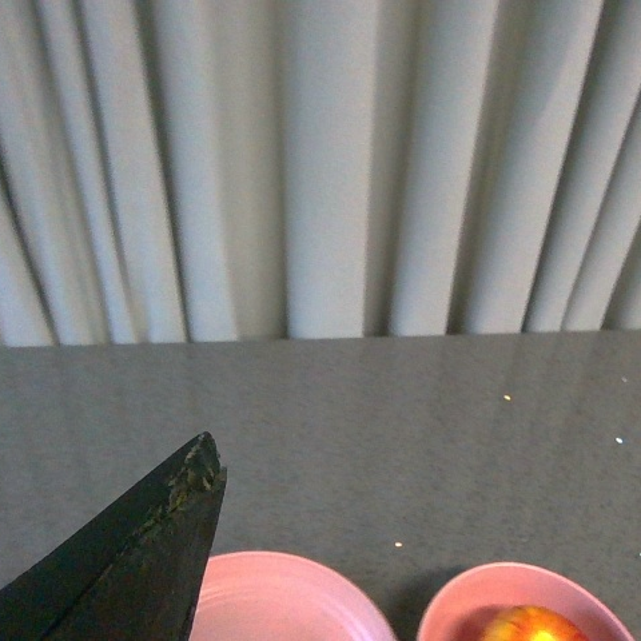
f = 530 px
Horizontal centring check: should the deep pale-pink matte bowl at [458, 614] move left or right, with the camera held still?
A: right
B: left
Answer:
B
Looking across the image horizontally, which side of the plate at [257, 594] are the gripper fingers on?
A: right
B: left
Answer:
A
To reach the plate at [257, 594], does the gripper need to move down or up in the image?
A: up
B: down
Answer:
B
do the fingertips undershoot the plate at [257, 594] when the gripper goes 30 centimeters forward?
A: No
B: Yes
Answer:
A
Picture the gripper moving 22 centimeters forward the way it points: would its fingertips end up short of the deep pale-pink matte bowl at [458, 614]?
A: No
B: Yes
Answer:
A
